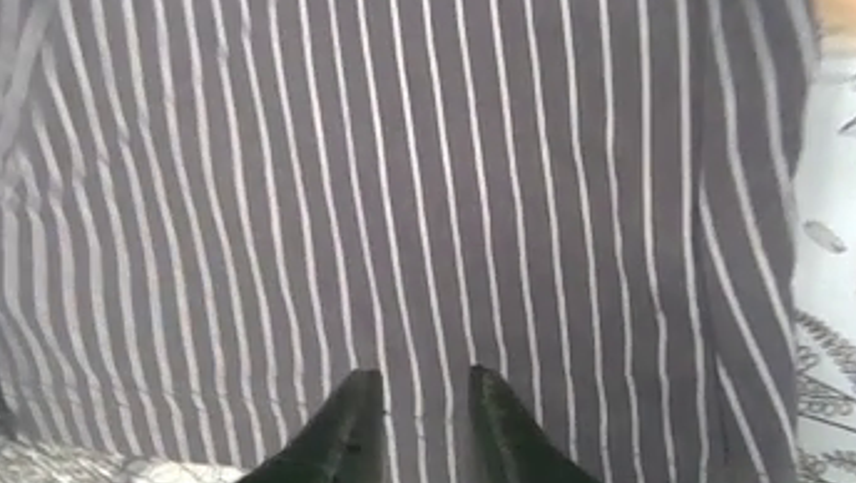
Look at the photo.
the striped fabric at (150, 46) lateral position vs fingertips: left by 5.6 centimeters
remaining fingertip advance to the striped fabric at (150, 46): 7.9 centimeters
